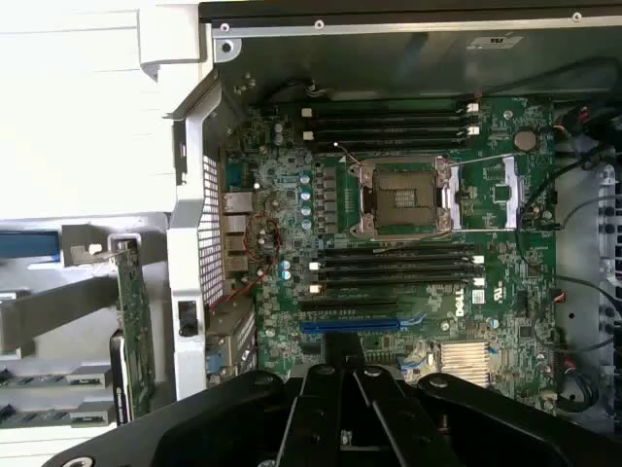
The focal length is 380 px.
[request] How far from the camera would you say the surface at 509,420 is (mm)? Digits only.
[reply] 86
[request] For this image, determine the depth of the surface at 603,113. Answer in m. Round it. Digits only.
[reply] 0.36
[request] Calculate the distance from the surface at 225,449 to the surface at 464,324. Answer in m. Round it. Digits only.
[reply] 0.33
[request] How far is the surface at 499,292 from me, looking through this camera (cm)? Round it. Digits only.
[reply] 37
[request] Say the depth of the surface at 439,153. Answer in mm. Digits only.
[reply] 360
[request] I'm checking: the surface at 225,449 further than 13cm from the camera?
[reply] No
